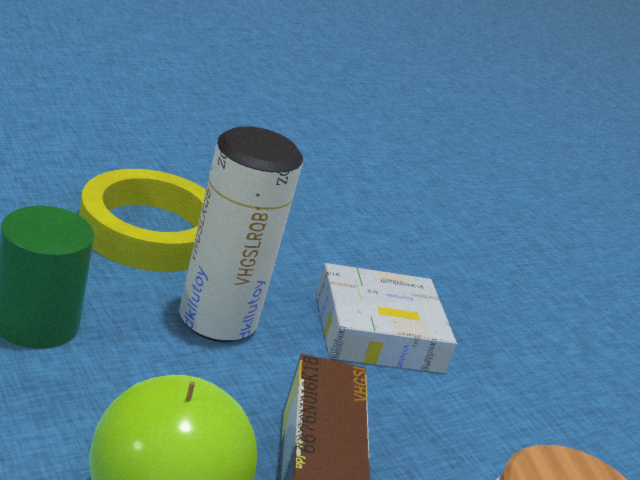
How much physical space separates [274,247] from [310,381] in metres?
0.10

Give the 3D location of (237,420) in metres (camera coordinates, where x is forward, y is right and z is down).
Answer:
(0.455, -0.040, 0.086)

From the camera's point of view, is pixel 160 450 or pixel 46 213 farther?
pixel 46 213

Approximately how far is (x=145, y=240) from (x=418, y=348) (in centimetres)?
20.0

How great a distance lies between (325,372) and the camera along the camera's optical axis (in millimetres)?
546

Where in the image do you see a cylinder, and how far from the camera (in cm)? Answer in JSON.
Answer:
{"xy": [43, 275], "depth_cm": 53.8}

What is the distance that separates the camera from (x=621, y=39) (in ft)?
5.29

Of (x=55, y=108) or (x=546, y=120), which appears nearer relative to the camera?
(x=55, y=108)

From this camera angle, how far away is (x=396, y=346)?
63.1 cm

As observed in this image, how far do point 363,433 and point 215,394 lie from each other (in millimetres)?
94

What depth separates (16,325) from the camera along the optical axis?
55.5 cm

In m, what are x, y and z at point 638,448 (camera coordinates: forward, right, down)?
(0.634, 0.213, 0.139)

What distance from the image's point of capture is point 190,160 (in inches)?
32.41

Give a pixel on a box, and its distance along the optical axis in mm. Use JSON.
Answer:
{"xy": [384, 319], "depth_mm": 638}

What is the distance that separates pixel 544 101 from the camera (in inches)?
47.88

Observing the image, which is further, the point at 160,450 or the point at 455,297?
the point at 455,297

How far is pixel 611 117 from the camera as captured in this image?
48.46 inches

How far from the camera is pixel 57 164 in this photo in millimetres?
758

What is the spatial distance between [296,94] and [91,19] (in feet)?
0.81
